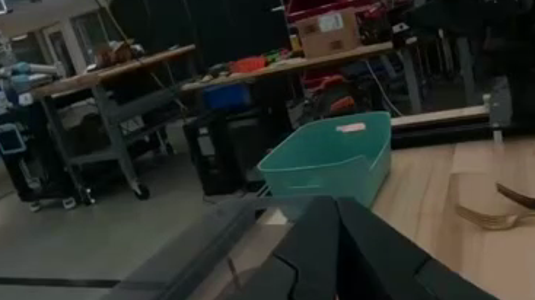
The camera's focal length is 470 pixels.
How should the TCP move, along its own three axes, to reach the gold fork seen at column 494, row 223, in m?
0.189 right, then 0.188 down, then 0.328 forward
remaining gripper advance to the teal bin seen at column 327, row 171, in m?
0.379
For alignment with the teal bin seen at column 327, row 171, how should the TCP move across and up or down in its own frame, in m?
0.019 right, then 0.152 down
